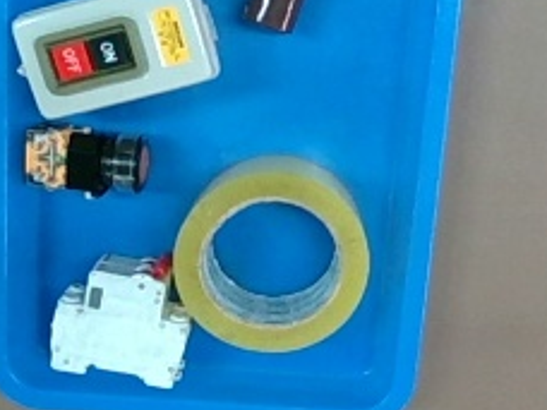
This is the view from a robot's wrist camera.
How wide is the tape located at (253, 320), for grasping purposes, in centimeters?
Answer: 11.1 cm
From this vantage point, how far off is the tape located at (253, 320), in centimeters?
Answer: 55.3 cm.
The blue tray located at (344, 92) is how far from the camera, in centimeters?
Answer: Maybe 56.5 cm.
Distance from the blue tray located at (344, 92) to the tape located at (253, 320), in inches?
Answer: My estimate is 5.8 in.
